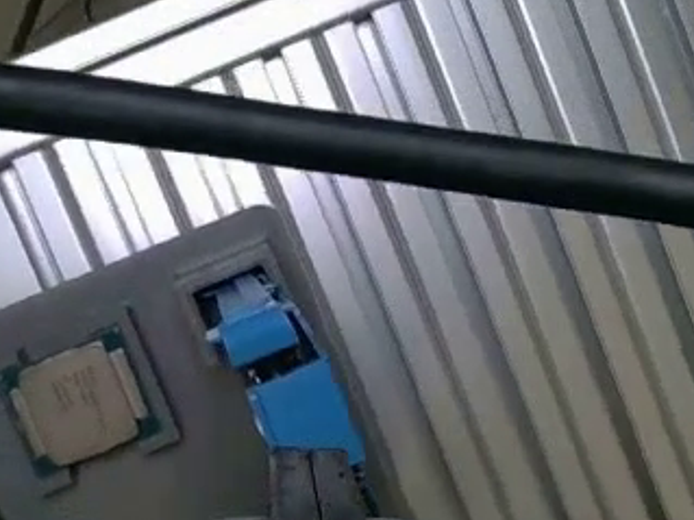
> What depth would a depth sensor at the camera report for point (172, 471), in millimetres? Leave out the unit.
346
> What's the range from the camera to point (618, 70), in millimetres? Leave out the unit.
371
> What distance is point (262, 229) from the camera at, in millimetres? Leave out the unit.
344
> Say whether point (379, 75) is located less than 700mm from the camera that shot this.
Yes
